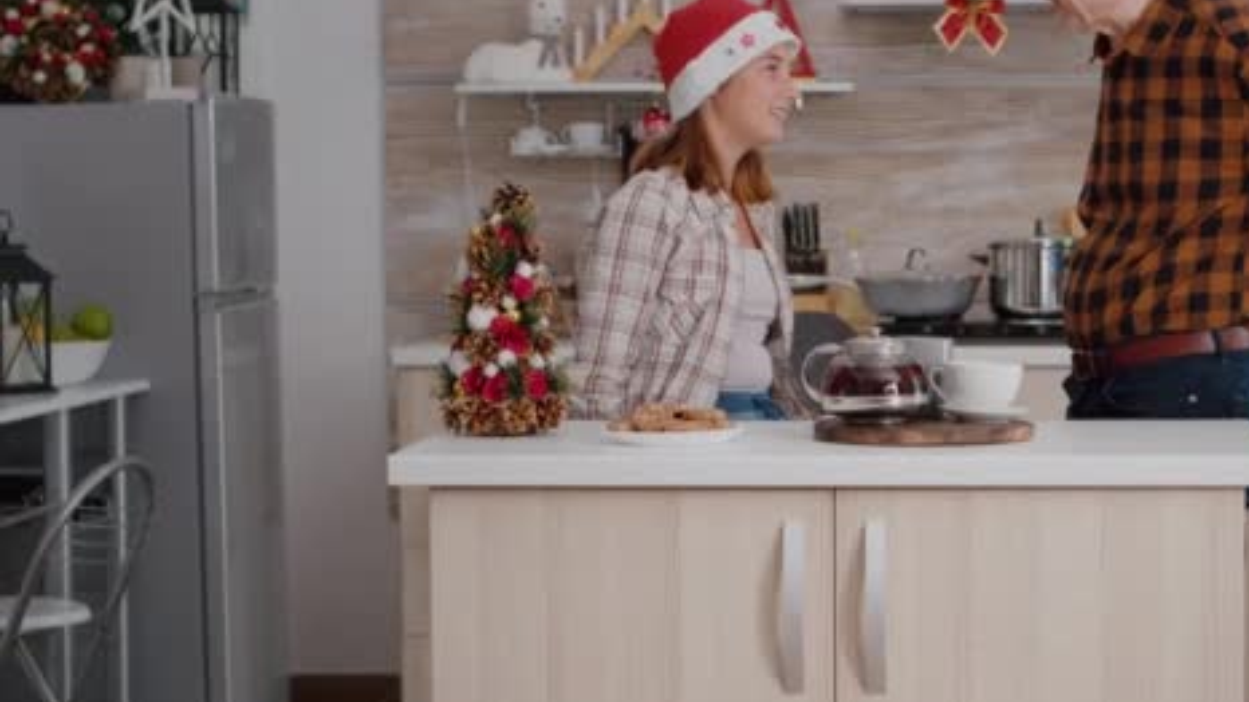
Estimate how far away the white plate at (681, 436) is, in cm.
295.7
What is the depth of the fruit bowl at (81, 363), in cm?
484.4
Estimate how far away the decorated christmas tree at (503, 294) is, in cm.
313.7
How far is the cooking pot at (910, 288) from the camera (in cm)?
573.8
